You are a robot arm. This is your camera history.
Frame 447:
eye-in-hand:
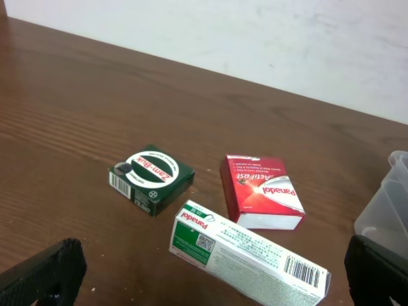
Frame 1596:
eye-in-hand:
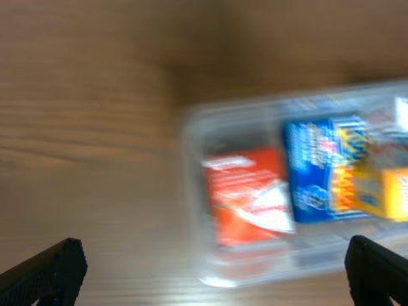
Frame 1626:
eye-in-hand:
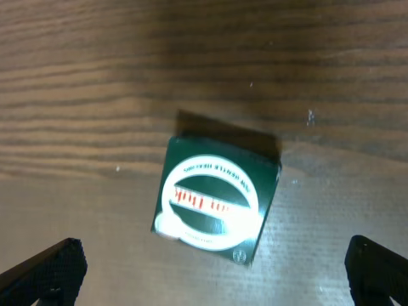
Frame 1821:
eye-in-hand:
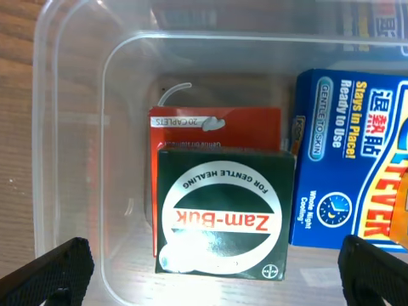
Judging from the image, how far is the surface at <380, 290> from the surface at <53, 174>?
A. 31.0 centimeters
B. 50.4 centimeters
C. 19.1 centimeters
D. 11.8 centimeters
C

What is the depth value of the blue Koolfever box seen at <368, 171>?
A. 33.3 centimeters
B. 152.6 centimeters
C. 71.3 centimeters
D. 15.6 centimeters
D

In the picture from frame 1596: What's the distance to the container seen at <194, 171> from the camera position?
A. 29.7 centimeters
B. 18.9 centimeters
A

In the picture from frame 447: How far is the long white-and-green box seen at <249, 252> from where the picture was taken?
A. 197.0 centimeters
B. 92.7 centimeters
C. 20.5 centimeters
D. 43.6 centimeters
C

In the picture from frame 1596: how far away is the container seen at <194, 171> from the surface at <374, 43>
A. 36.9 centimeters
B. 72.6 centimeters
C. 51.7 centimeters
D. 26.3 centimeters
D

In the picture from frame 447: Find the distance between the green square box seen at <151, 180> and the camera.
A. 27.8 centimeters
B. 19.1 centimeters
A

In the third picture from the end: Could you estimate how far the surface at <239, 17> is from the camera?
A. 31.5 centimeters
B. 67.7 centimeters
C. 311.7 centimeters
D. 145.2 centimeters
A

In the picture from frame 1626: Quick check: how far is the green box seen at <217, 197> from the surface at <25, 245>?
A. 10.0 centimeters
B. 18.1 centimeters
B

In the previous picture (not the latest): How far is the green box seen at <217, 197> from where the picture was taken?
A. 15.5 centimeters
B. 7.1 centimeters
A

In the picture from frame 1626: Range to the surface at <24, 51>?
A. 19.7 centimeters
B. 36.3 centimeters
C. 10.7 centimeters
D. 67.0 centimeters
A

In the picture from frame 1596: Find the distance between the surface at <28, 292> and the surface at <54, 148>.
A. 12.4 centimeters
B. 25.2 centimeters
B

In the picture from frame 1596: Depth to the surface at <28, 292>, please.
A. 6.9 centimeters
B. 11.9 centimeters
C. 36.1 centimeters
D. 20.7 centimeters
A

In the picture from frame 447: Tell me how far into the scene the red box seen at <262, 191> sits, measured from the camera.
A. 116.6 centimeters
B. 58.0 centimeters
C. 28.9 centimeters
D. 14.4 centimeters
C

